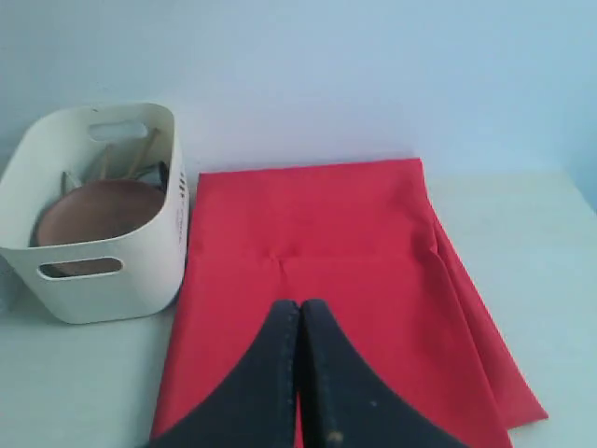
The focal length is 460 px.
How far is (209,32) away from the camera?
0.527 m

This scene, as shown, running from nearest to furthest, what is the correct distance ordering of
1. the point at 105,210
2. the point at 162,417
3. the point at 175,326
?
the point at 162,417 → the point at 175,326 → the point at 105,210

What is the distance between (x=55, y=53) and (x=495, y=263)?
1.924 feet

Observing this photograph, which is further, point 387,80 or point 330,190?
point 330,190

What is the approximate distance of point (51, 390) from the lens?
472mm

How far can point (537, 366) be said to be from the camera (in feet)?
1.567

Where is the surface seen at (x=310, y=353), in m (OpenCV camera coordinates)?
(0.003, 0.029, 0.090)

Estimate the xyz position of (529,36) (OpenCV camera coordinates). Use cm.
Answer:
(27.2, -19.8, 54.3)

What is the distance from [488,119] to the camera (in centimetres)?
62.5

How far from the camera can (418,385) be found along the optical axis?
0.456m

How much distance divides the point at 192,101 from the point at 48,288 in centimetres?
27.7

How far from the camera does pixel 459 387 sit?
1.465 ft

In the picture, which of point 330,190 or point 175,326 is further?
point 330,190

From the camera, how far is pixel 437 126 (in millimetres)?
631

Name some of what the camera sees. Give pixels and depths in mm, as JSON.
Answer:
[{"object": "red cloth", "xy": [317, 271], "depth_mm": 558}, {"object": "bin", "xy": [94, 215], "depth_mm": 548}]

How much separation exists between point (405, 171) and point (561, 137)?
22.4cm

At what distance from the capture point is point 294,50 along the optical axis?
21.47 inches

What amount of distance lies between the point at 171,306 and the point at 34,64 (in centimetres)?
33.1
